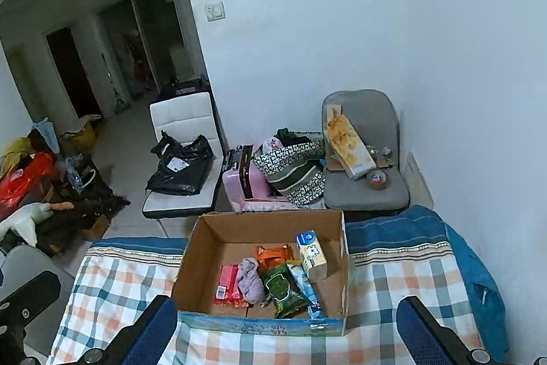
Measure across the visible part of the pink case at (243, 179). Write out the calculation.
True span ≈ 28.9 cm
Edge pixels: (231, 152), (252, 199)
Span in pixels = √((252 - 231)² + (199 - 152)²) = 51 px
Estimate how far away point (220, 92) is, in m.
1.333
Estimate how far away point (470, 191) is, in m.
0.666
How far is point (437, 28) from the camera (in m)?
0.657
